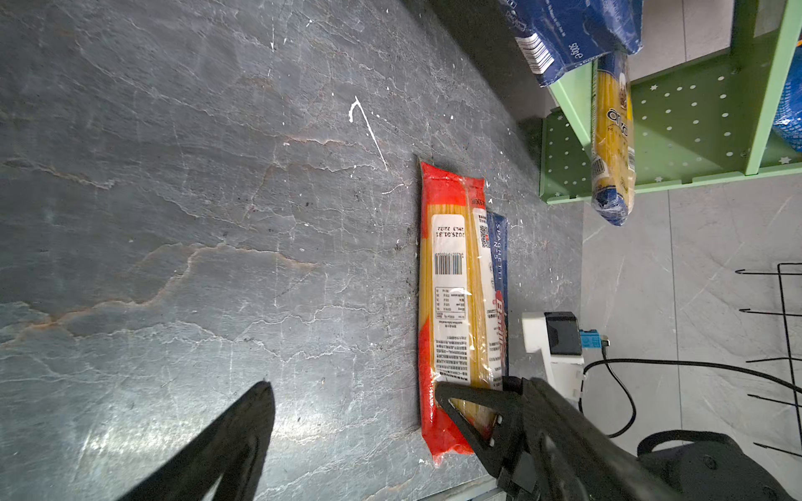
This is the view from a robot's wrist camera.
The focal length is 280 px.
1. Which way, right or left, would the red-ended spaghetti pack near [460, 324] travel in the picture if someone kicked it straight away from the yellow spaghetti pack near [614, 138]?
left
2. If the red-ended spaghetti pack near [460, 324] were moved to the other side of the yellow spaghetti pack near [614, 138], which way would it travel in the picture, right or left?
right
